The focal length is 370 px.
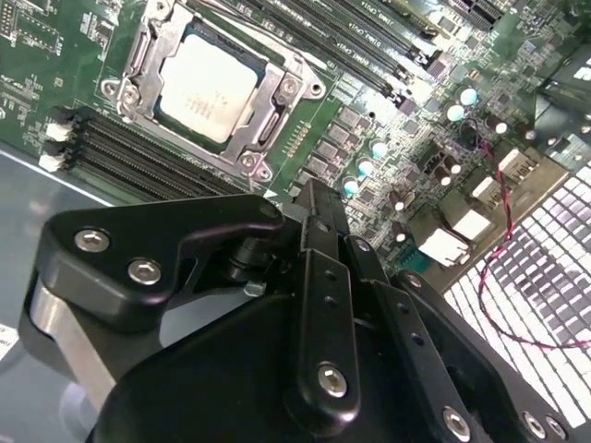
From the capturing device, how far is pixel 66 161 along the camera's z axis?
206 millimetres

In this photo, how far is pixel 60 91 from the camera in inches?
7.81

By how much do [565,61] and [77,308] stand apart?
0.739ft

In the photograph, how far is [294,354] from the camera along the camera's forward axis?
0.067m

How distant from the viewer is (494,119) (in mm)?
189

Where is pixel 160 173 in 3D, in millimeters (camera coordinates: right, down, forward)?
(-80, -27, 218)

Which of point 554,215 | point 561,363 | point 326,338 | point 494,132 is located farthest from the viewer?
point 494,132

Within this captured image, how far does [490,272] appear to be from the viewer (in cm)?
18.4

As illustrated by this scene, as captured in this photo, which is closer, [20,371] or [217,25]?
[20,371]

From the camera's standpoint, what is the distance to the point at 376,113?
0.196 m

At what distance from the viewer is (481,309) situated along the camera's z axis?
0.563 feet

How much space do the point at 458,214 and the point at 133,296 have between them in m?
0.178

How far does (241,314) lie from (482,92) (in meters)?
0.176

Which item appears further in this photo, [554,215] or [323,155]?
[323,155]

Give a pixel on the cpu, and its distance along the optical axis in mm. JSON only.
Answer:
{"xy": [204, 85], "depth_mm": 185}

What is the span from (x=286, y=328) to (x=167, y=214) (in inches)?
1.53

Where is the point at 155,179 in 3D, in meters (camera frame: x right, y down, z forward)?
(-0.084, -0.024, 0.220)

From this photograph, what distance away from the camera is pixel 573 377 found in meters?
0.128
